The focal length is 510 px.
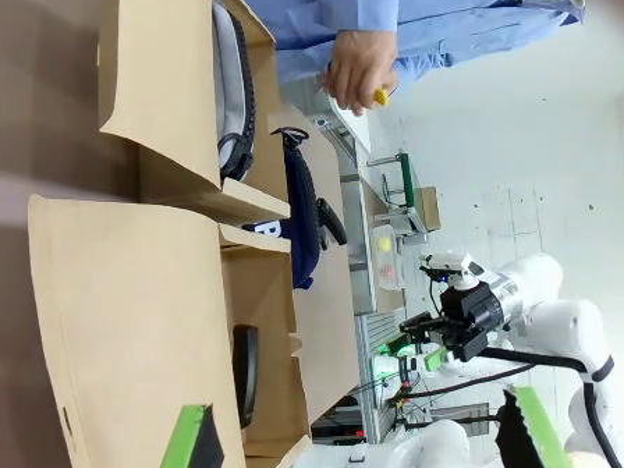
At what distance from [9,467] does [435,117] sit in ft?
11.959

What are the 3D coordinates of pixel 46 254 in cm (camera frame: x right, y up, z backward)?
(-13.1, -0.8, -22.7)

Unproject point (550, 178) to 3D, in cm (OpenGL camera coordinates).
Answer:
(166.4, 41.1, -326.3)

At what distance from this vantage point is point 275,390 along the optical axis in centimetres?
58.1

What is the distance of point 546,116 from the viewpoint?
333.0cm

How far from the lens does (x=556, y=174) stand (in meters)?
3.256

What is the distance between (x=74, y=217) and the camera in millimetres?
252

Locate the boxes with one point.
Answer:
[142,300]

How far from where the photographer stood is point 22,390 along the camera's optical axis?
287 millimetres

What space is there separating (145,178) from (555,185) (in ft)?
11.025

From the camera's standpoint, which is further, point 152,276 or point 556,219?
point 556,219

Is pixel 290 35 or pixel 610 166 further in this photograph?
pixel 610 166

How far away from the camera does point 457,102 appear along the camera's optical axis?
3.460 meters

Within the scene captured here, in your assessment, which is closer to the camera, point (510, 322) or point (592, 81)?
point (510, 322)

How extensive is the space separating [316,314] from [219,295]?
550mm

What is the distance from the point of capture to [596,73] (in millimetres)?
2903

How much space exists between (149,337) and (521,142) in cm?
353.1

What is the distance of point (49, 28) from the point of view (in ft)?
1.139
